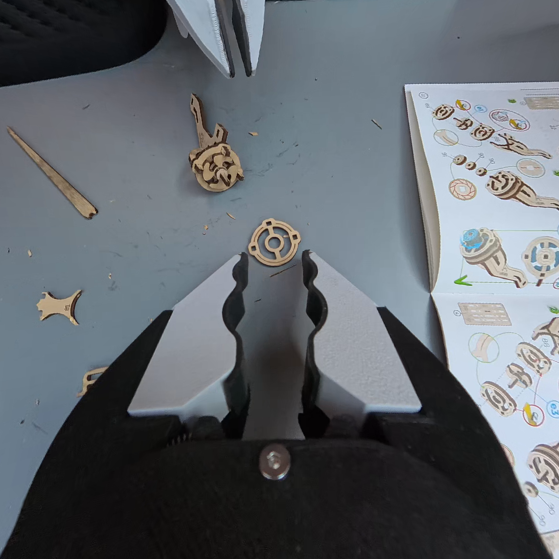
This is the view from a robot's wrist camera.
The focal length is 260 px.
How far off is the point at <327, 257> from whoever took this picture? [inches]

~6.4 in.

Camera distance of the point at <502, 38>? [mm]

~198 mm.

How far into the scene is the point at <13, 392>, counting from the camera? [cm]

~14.8 cm.

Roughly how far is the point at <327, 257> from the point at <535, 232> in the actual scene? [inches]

~4.4 in.

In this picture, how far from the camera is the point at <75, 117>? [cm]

~19.5 cm.

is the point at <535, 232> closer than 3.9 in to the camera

No.

